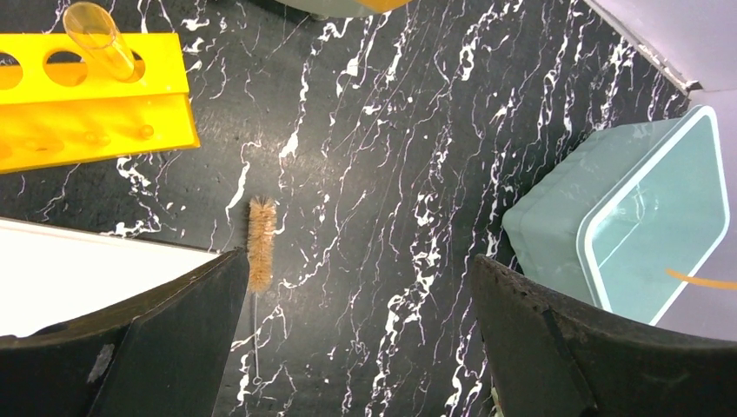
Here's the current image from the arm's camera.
The depth at the spot at x=615, y=76 is 0.607 metres.
The spot at x=303, y=155 has a depth from the camera of 0.394 metres.
The spot at x=533, y=64 sits 0.522 metres from the camera.
Out of the spot at x=199, y=295 and the spot at x=139, y=206, the one further from the camera is the spot at x=139, y=206.
The distance from the camera to the spot at x=372, y=277 is 0.453 metres.
